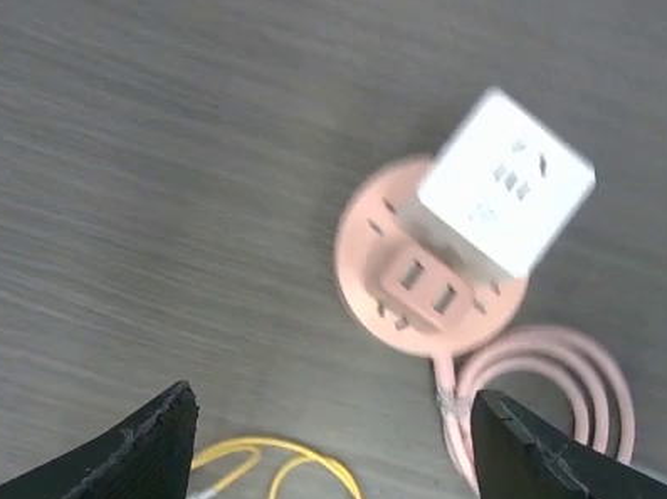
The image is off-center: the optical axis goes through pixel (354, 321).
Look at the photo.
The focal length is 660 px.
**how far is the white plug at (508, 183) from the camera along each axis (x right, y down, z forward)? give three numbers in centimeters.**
(6.5, -5.8, 27.7)

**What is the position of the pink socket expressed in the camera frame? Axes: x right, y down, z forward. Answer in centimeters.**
(2.1, -1.2, 28.7)

